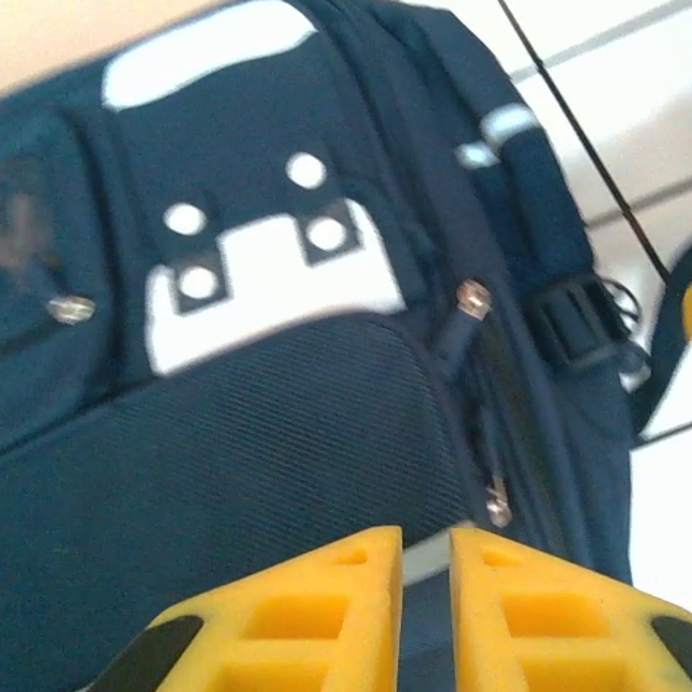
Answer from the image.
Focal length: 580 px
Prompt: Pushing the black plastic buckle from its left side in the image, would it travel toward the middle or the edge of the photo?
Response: the edge

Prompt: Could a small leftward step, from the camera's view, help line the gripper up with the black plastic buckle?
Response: no

